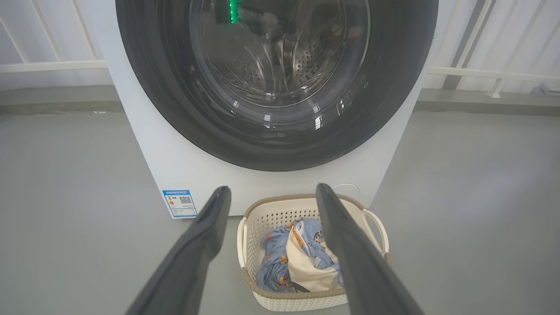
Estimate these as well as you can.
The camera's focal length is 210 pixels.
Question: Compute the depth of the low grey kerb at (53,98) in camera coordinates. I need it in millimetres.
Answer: Around 1134 millimetres

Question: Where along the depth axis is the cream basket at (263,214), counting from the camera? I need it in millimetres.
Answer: Around 534 millimetres

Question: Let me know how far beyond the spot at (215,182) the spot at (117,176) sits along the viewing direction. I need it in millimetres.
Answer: Around 241 millimetres

